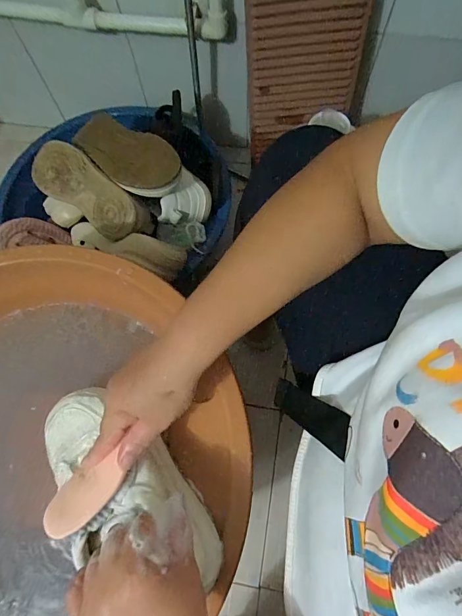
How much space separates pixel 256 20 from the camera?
1.944ft

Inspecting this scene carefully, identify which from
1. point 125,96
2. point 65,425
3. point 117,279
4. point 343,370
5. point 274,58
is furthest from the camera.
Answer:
point 125,96

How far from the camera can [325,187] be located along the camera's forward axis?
285 millimetres

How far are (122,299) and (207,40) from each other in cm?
58.3

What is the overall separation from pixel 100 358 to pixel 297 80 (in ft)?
1.94

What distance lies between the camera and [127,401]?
0.981ft

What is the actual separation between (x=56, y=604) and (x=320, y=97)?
859 mm

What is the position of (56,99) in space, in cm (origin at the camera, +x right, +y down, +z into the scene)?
(-46.4, -55.5, 98.8)

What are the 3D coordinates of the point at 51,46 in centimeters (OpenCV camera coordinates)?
(-40.6, -59.1, 83.7)

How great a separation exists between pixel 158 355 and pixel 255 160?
0.67 m

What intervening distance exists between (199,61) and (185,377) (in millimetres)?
753

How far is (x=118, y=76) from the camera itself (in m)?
0.88

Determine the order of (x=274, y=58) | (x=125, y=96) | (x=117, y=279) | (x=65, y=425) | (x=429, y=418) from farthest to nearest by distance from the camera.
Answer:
(x=125, y=96), (x=274, y=58), (x=117, y=279), (x=65, y=425), (x=429, y=418)

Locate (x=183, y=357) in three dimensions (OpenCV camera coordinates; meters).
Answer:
(-0.039, 0.040, 0.301)

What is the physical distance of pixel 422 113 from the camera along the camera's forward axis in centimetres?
23.3

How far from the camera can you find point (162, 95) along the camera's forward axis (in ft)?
2.99

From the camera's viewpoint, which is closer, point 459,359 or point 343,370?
point 459,359

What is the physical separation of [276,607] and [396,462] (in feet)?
1.96

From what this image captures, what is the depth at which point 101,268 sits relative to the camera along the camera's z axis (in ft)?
1.47

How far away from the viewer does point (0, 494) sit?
43.8 cm

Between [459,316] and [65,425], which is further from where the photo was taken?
[65,425]

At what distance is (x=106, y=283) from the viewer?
46.2 cm

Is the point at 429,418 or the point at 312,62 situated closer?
the point at 429,418
